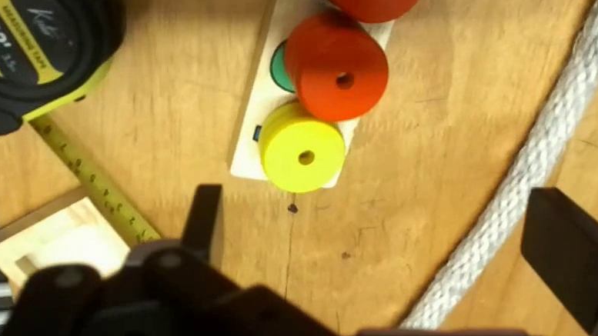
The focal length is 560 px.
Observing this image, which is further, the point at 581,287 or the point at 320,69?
the point at 320,69

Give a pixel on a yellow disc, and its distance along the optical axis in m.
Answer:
[302, 158], 0.250 m

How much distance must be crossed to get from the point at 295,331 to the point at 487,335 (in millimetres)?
34

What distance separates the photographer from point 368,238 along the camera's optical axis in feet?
1.052

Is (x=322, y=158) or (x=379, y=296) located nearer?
(x=322, y=158)

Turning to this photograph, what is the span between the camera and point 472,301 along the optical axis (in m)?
0.370

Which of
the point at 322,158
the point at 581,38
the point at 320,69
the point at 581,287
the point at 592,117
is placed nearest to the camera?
the point at 581,287

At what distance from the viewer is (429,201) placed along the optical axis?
0.317 metres

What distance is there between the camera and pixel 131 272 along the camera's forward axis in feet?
0.383

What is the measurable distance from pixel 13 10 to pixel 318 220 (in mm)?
181

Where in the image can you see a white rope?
(583, 51)

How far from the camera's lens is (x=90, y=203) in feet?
0.802

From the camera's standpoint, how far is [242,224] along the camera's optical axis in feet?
0.962

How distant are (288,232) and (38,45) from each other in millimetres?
162

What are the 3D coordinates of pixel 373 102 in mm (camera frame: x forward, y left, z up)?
(228, -30, 27)

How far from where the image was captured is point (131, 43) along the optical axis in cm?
22.9

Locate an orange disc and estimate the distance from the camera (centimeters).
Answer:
(344, 81), 22.4 centimeters

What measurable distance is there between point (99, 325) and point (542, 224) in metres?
0.114

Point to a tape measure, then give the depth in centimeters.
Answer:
(21, 28), 18.3 centimeters

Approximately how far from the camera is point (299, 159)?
250 mm

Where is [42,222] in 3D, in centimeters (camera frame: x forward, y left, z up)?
(24.7, 11.4, -2.4)
